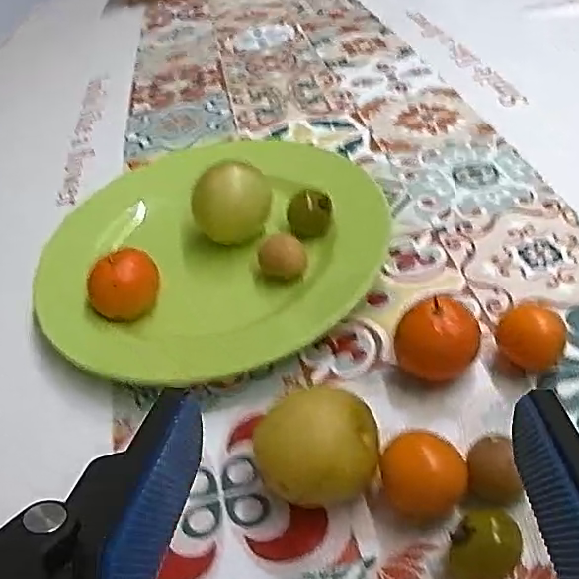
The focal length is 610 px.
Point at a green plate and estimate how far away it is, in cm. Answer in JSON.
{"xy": [206, 335], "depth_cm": 31.2}
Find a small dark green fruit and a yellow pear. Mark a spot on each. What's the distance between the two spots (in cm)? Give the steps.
Small dark green fruit: pixel (311, 211), depth ≈ 35.4 cm
Yellow pear: pixel (314, 447), depth ≈ 21.4 cm
Gap across the image ≈ 9.4 cm
Depth gap = 35.4 - 21.4 = 14.0 cm
Total distance = √(gap across the image² + depth gap²) = √(9.4² + 14.0²) = 16.9 cm
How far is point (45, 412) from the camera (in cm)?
28.3
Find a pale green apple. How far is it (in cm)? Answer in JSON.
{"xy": [230, 202], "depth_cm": 34.3}
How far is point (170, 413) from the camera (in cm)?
10.5
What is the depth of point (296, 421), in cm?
22.0
